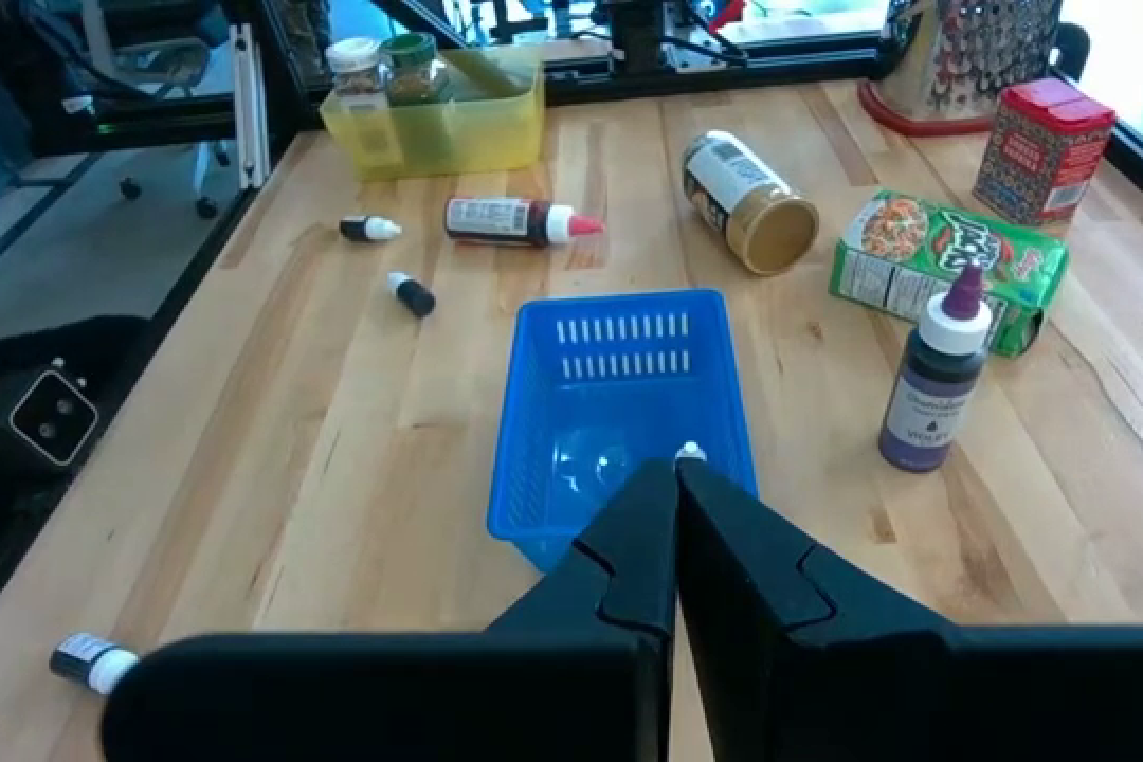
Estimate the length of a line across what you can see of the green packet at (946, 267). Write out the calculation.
True size ~ 12.2 cm
Endpoints: (844, 231), (1048, 303)
Size in the image = sqrt((1048 - 844)**2 + (303 - 231)**2) = 216 px
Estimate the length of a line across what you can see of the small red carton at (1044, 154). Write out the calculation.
True size ~ 7.0 cm
Endpoints: (992, 133), (1091, 173)
Size in the image = sqrt((1091 - 992)**2 + (173 - 133)**2) = 107 px
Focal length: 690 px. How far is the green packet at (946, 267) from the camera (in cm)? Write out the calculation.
Depth = focal length * true size / size in the image = 690 * 12.2 / 216 = 39.0 cm
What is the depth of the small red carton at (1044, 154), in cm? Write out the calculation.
Depth = focal length * true size / size in the image = 690 * 7.0 / 107 = 45.1 cm
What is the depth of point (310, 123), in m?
0.707
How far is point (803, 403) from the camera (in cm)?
39.3
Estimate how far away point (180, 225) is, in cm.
228.4
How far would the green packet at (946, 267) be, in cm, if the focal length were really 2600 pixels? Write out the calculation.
Depth = focal length * true size / size in the image = 2600 * 12.2 / 216 = 146.9 cm
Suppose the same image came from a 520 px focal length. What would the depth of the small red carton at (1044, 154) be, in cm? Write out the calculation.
Depth = focal length * true size / size in the image = 520 * 7.0 / 107 = 34.0 cm
